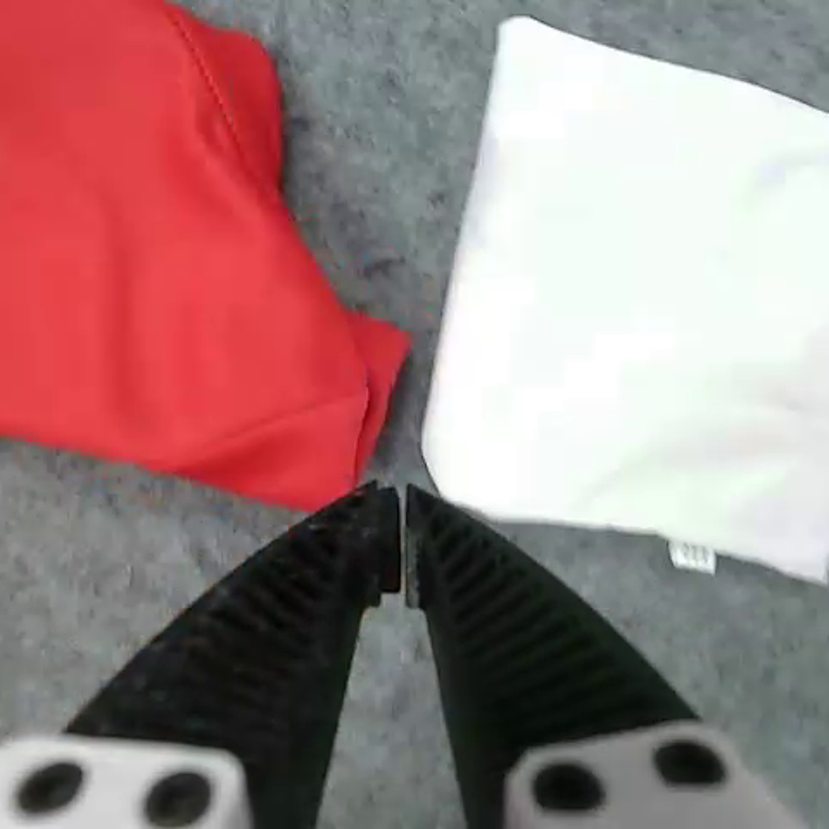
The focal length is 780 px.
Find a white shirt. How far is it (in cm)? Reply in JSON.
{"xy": [696, 330], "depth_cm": 23.8}
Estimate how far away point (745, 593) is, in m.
0.284
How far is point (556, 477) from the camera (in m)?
0.237
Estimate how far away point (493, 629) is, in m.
0.099
